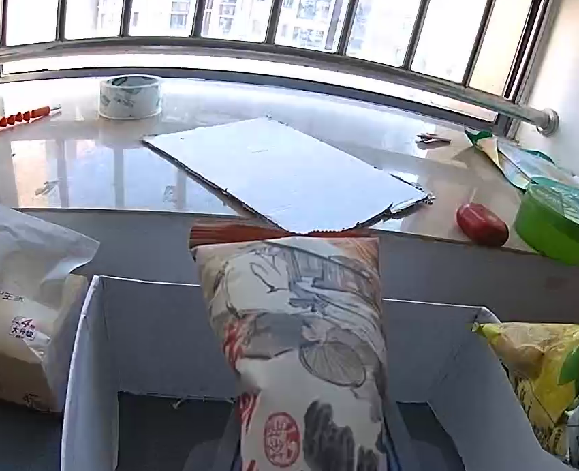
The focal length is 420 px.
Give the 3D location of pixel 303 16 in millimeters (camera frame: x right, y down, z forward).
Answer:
(19, -392, 675)

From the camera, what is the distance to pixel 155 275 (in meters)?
0.359

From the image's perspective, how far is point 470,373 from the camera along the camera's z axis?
0.993 ft

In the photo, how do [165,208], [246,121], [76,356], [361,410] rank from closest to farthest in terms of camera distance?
[361,410] < [76,356] < [165,208] < [246,121]

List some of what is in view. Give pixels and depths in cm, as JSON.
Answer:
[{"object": "pale sill", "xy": [86, 156], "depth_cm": 42.1}, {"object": "open white box", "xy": [89, 374], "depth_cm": 22.2}]

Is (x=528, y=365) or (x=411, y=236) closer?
(x=528, y=365)

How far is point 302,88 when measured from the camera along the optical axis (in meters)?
0.835

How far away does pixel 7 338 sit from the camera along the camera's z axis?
24.4 cm

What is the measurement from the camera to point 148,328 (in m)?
0.271

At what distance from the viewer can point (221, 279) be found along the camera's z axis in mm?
126

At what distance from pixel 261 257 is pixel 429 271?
12.17 inches

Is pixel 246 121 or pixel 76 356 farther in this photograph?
pixel 246 121

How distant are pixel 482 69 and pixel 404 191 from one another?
544mm

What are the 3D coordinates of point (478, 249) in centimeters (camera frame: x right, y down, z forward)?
(18.9, 1.0, 39.2)

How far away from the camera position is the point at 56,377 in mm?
266

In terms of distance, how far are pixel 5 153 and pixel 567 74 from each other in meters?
1.011

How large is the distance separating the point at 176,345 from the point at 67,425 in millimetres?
120

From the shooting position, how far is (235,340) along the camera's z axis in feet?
0.350
